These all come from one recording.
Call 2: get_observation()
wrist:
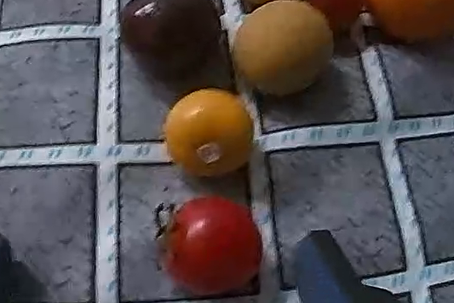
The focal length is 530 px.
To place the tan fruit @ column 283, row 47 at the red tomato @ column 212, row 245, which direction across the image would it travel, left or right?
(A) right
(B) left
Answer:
B
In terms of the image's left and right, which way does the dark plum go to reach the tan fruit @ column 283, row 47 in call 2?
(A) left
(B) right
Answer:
B
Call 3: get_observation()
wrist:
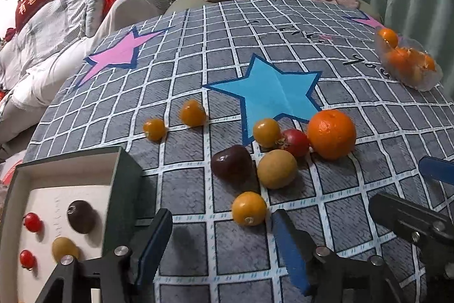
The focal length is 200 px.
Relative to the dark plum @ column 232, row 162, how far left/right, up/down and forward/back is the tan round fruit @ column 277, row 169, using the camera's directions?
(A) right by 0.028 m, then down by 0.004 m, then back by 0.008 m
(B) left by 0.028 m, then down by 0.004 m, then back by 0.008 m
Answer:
A
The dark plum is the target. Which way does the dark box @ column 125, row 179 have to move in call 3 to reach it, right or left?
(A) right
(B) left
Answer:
A
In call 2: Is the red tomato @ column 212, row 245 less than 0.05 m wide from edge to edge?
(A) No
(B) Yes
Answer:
B
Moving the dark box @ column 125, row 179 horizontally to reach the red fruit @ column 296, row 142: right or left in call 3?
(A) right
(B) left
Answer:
A
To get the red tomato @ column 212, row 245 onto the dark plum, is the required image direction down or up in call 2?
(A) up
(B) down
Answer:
A
